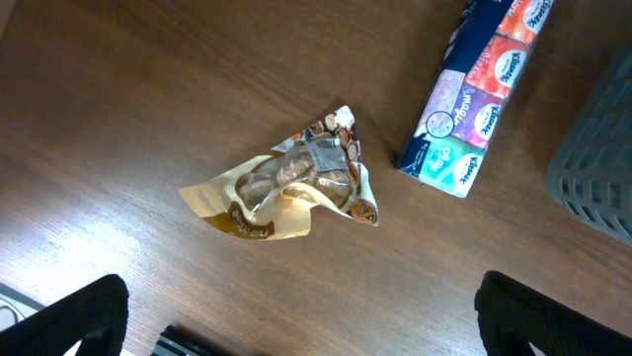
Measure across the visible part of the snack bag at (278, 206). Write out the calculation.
Actual span ≈ 16.4 cm
Opposite edges: (227, 233), (363, 164)
Span in the image = √((363 − 227)² + (233 − 164)²) = 153 px
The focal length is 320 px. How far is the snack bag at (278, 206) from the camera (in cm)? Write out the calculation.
Depth = focal length × actual span ÷ span in the image = 320 × 16.4 ÷ 153 = 34.3 cm
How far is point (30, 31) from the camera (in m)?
0.403
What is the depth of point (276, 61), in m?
0.382
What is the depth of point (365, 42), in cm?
37.4
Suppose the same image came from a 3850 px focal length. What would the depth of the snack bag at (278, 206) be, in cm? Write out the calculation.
Depth = focal length × actual span ÷ span in the image = 3850 × 16.4 ÷ 153 = 412.7 cm
